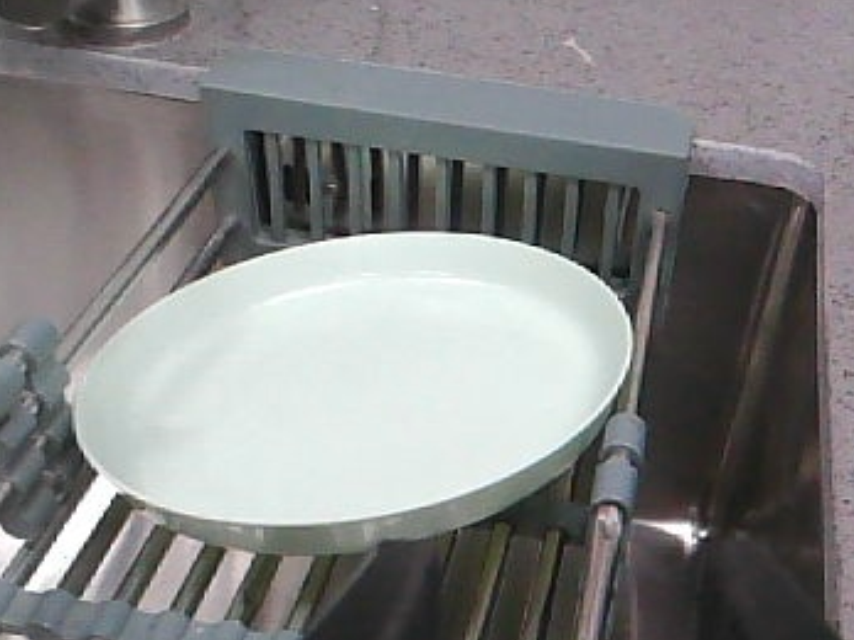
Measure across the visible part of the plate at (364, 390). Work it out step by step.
True span ≈ 17.6 cm
Edge pixels: (79, 442), (632, 343)
Span in pixels = sqrt((632 - 79)^2 + (442 - 343)^2) = 562 px
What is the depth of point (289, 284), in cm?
47.6
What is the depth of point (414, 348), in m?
0.447
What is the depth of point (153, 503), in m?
0.349
